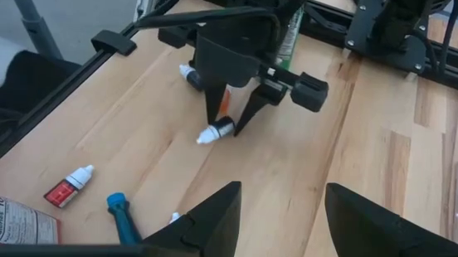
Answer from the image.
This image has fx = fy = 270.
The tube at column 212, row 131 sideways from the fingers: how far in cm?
7.0 centimeters left

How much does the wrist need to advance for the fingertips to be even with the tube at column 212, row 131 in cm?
~20.7 centimeters

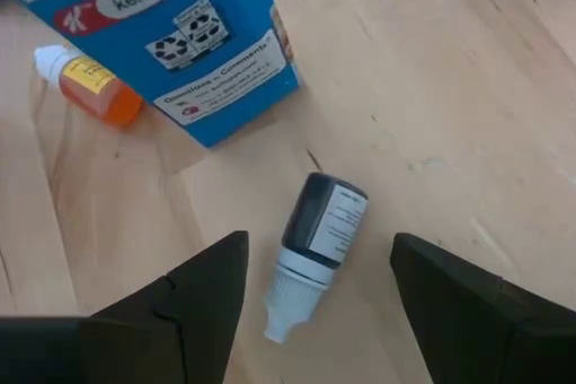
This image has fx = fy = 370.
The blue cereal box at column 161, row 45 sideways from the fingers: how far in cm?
4.0 centimeters left

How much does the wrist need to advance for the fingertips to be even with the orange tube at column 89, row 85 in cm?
~3.0 centimeters

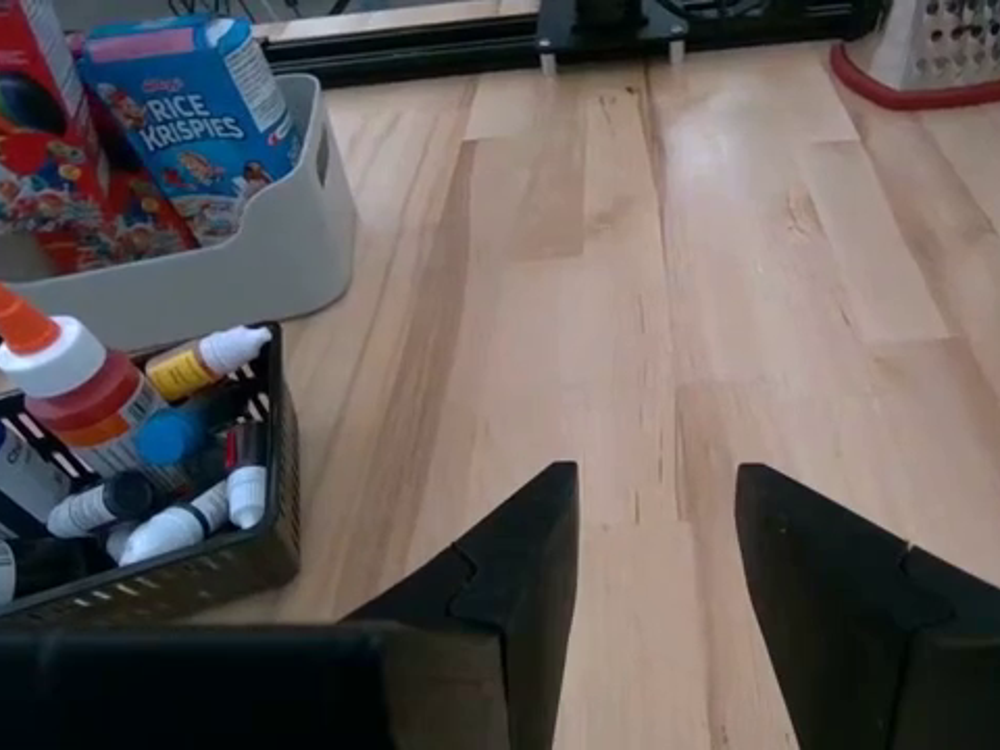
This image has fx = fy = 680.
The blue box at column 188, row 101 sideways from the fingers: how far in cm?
21.8 centimeters left

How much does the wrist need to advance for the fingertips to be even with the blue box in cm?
~26.7 centimeters

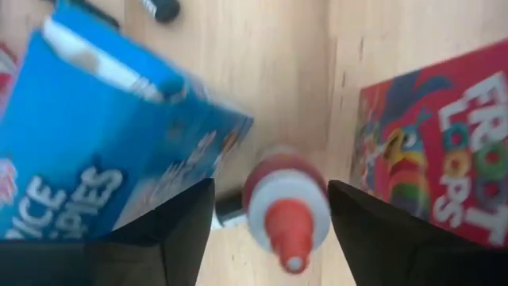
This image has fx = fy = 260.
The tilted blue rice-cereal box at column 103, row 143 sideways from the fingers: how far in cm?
3.9 centimeters left

